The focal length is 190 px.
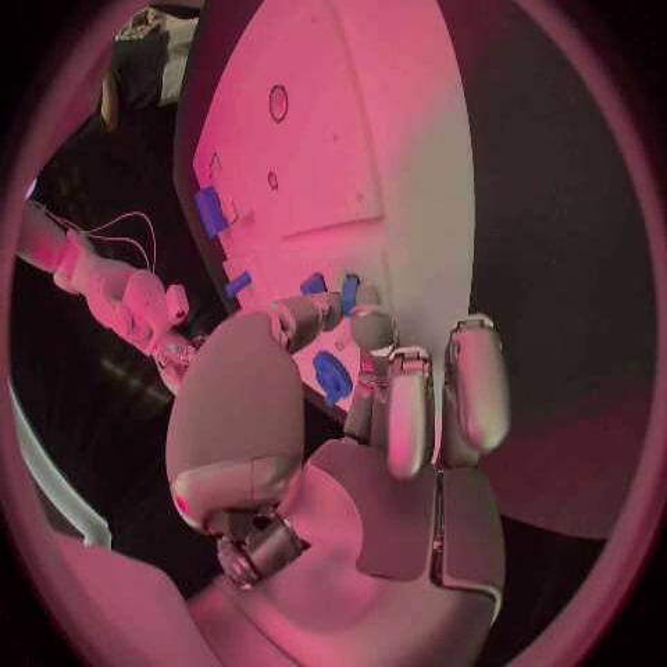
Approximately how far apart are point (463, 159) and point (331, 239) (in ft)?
0.316

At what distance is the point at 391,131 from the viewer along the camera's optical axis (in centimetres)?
7.3

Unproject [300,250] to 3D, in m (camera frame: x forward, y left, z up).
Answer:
(0.161, 0.032, 0.060)

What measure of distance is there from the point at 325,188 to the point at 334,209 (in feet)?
0.043

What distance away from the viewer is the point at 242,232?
0.706 feet

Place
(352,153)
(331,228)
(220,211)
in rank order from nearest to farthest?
1. (352,153)
2. (331,228)
3. (220,211)

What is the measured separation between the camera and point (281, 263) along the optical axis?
190 mm

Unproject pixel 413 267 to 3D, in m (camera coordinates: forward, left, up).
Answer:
(0.106, -0.046, 0.033)

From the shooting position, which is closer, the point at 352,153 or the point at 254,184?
the point at 352,153

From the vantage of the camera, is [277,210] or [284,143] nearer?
[284,143]

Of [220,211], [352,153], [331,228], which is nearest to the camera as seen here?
[352,153]

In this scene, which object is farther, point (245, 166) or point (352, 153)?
point (245, 166)

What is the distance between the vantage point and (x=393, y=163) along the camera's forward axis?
82 millimetres

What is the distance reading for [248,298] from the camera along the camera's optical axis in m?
0.297

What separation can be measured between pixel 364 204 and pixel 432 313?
2.70 inches

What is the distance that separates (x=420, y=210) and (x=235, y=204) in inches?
7.07

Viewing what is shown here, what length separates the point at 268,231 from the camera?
0.176 meters

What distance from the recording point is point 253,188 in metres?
0.157

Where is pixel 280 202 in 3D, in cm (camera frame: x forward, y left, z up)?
(14.4, 4.9, 9.2)

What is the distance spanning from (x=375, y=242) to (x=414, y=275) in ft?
0.097

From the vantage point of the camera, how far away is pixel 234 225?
8.79 inches

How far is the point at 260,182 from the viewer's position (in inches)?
5.75

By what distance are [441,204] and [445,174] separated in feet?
0.042
